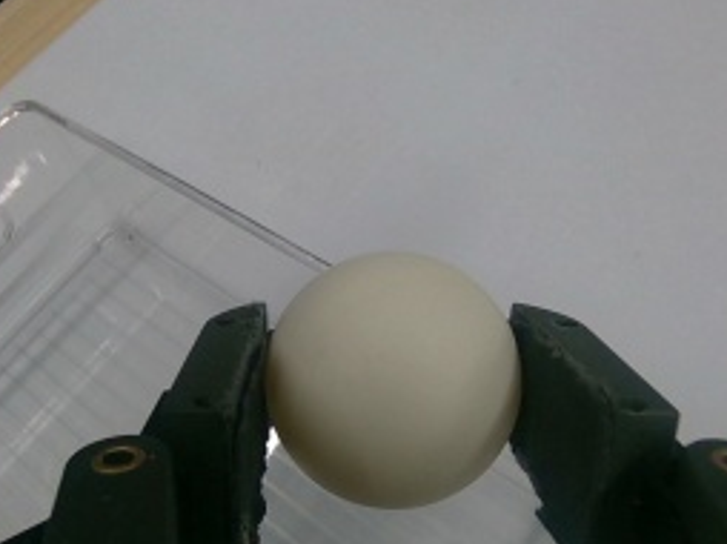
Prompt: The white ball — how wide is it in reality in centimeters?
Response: approx. 3.8 centimeters

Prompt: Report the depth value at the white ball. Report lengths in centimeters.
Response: approx. 8.6 centimeters

